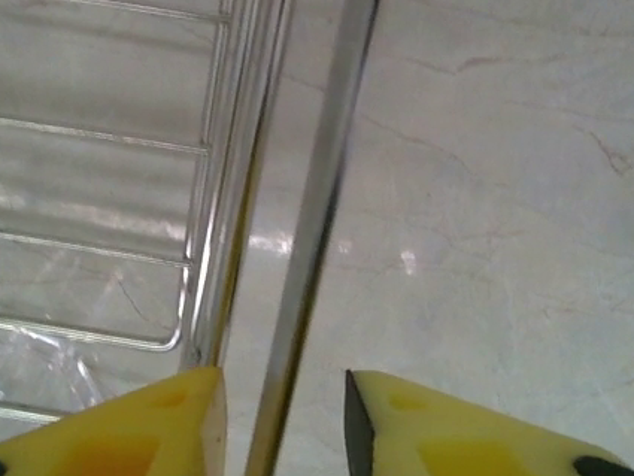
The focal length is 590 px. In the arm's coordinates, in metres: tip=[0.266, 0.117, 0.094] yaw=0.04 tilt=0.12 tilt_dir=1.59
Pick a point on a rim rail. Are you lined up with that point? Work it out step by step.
Rim rail: at (330, 161)
Spot straight below the gripper: (284, 204)
Offset right in the image ≈ 0.014 m
Offset up in the image ≈ 0.012 m
Image right, in the arm's axes = (cos(yaw), sin(yaw)) = (cos(0.04), sin(0.04)) = (0.999, 0.040)
Image up, in the arm's axes = (-sin(yaw), cos(yaw)) = (-0.040, 0.999)
Move = offset right × image right + offset up × image up = 0.014 × (0.999, 0.040) + 0.012 × (-0.040, 0.999) = (0.014, 0.013) m
Goal = tip + move = (0.266, 0.117) + (0.014, 0.013) = (0.280, 0.130) m
Distance to move = √(0.014² + 0.013²) = 0.019 m
Lined up (within 0.02 m)? 0.019 < 0.02, so yes
